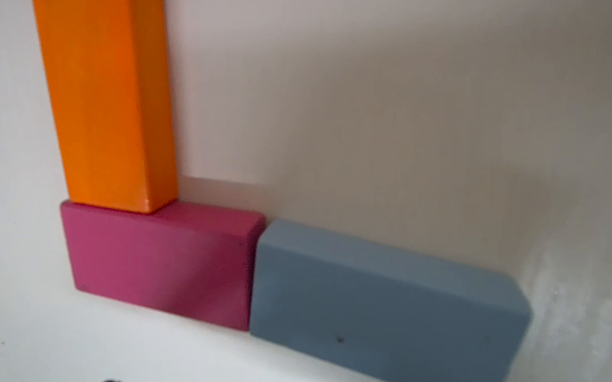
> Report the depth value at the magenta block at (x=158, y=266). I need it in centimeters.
Approximately 9.2 cm.
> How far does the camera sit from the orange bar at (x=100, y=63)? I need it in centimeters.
Approximately 8.1 cm.
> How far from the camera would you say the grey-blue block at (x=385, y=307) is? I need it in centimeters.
Approximately 8.1 cm.
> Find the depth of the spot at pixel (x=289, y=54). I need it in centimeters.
Approximately 8.4 cm.
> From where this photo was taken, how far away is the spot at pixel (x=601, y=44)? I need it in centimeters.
Approximately 7.5 cm.
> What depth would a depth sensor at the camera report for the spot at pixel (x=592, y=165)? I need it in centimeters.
Approximately 8.0 cm.
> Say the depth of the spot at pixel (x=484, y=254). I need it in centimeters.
Approximately 8.8 cm.
